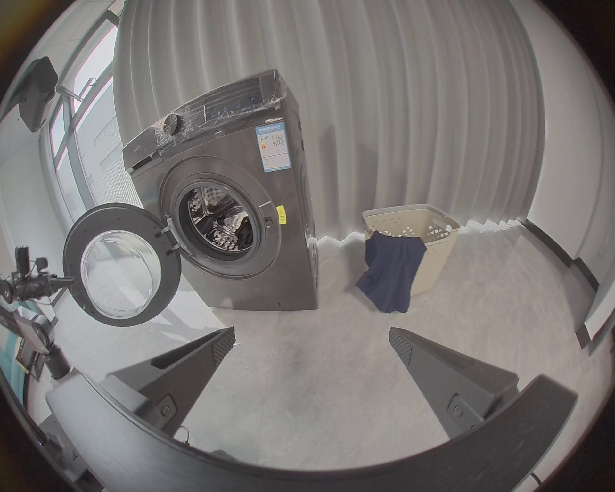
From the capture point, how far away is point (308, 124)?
2.561 ft

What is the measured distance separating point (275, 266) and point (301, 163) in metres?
0.353

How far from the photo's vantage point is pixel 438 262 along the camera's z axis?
585 mm

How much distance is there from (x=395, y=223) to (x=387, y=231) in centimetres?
5.4

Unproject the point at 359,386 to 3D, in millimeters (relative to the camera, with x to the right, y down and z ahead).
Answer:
(176, 479, 443)

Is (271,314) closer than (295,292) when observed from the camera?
No

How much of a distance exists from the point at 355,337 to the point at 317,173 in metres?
0.880

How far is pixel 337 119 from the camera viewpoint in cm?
71.3

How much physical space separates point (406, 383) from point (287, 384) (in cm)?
41.5

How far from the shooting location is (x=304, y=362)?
0.544 metres

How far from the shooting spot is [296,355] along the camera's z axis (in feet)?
1.874

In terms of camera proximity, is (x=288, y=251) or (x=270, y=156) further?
(x=288, y=251)

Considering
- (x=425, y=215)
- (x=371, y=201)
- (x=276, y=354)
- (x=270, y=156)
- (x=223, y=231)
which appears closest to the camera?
(x=270, y=156)

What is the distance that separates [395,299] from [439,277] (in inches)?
16.93

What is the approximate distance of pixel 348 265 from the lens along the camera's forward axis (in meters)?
0.951

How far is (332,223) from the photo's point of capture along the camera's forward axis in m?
1.105

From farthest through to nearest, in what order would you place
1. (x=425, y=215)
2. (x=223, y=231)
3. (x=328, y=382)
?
(x=223, y=231), (x=425, y=215), (x=328, y=382)

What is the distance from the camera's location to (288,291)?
64.2 centimetres

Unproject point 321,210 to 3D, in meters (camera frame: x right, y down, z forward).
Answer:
(0.093, -0.232, 1.086)

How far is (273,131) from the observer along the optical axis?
12.94 inches

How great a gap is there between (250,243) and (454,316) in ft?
3.135

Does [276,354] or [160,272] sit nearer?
[160,272]

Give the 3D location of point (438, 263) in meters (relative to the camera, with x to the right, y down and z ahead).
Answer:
(0.559, 0.078, 0.591)
